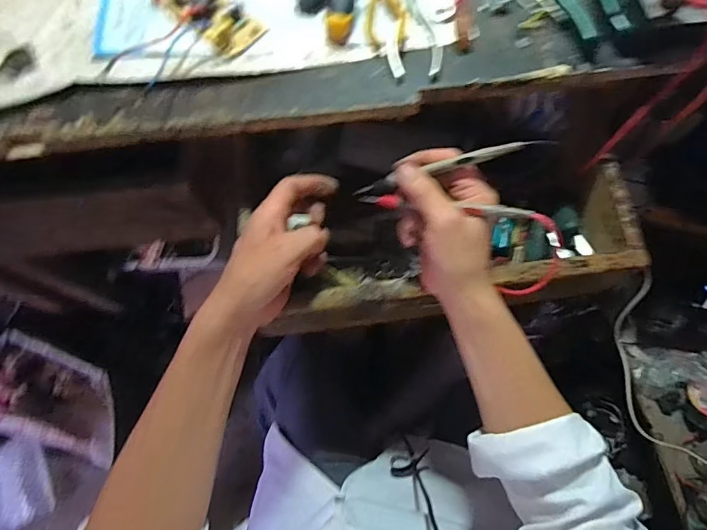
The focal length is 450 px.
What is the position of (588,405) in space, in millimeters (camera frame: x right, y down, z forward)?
(457, 273, 868)

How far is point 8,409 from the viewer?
91.1 centimetres

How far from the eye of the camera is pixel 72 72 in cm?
41.0

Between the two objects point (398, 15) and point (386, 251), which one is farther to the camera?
point (386, 251)

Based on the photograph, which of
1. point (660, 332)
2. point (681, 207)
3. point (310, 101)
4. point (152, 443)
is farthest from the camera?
point (681, 207)

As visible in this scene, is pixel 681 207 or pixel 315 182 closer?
pixel 315 182

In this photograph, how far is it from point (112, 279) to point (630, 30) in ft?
3.246

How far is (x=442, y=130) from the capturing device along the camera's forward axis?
0.538m

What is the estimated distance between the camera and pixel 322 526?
458 millimetres

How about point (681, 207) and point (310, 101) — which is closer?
point (310, 101)

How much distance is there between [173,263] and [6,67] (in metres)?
0.527

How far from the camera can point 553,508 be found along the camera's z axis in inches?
14.35

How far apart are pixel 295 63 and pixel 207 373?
0.286 meters

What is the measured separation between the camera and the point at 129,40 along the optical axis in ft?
1.373

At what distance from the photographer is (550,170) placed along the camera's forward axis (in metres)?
0.535

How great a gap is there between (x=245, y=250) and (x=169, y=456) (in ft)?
0.583

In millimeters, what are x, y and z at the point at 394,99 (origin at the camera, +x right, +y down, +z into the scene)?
(37, -148, 402)

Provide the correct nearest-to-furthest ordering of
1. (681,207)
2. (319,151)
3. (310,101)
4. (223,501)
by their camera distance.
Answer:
1. (310,101)
2. (319,151)
3. (681,207)
4. (223,501)

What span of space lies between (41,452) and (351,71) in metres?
1.038

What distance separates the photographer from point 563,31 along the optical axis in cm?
41.4

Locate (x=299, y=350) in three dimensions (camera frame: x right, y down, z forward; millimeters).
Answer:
(-75, 122, 647)

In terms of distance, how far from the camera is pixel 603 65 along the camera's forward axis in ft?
1.341

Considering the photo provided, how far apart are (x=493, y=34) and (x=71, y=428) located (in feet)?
3.416
